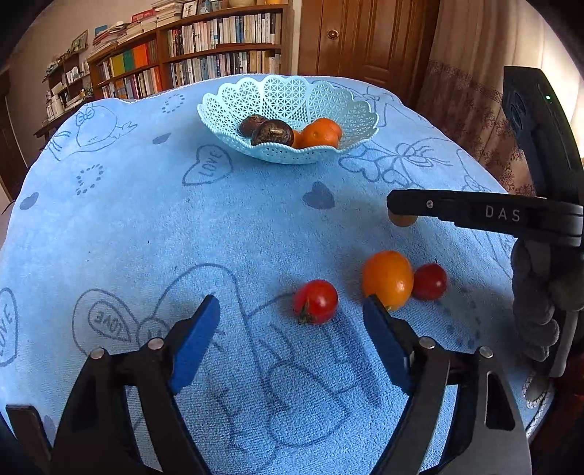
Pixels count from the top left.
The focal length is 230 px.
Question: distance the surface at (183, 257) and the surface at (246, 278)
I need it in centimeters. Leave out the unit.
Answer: 5

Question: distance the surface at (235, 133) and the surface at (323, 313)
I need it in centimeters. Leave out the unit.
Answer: 24

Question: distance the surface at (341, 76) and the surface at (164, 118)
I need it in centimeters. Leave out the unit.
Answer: 130

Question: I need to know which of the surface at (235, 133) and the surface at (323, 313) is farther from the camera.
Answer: surface at (235, 133)

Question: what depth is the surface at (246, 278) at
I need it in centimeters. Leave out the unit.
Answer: 15

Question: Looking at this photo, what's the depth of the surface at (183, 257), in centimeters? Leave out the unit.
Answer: 16

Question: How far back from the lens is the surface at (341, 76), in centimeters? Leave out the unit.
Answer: 114

